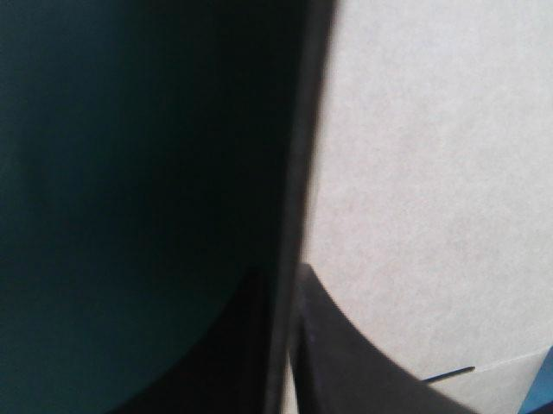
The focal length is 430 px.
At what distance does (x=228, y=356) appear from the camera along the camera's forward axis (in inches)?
2.95

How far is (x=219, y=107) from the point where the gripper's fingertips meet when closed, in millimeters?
57

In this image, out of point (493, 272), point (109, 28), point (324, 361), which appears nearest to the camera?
point (324, 361)

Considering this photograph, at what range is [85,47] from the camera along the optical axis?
10.5cm

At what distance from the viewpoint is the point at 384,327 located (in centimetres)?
19.4

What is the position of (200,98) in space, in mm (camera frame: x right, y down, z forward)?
(-20, -25, 121)

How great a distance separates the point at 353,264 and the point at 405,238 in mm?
25

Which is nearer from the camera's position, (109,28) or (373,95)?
(109,28)

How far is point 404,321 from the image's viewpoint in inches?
7.77

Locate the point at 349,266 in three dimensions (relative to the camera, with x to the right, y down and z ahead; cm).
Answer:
(3.0, 3.2, 17.0)

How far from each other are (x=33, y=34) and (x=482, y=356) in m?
0.25

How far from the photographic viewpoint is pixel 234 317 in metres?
0.09

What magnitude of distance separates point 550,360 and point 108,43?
30.3cm

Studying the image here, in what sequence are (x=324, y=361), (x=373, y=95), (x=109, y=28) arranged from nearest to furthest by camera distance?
(x=324, y=361)
(x=109, y=28)
(x=373, y=95)

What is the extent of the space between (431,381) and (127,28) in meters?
0.22

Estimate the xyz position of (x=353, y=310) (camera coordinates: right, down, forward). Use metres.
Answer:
(0.034, 0.053, 0.181)

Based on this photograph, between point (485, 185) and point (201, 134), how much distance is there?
0.12m

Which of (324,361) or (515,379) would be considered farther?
(515,379)

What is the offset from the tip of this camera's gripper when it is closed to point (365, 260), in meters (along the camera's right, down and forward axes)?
(0.035, -0.002, 0.052)

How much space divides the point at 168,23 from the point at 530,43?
0.13 m

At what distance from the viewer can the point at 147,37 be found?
4.31 inches

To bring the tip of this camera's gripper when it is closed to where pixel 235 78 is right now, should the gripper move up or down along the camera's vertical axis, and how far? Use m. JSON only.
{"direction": "up", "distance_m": 0.062}

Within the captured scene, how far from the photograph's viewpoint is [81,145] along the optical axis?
0.375ft

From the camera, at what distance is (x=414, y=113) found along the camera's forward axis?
152mm

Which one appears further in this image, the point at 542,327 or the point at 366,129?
the point at 542,327

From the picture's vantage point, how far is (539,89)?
17.1 cm

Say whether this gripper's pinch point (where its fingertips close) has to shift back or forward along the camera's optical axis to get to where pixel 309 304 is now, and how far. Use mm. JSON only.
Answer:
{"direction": "back", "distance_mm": 27}
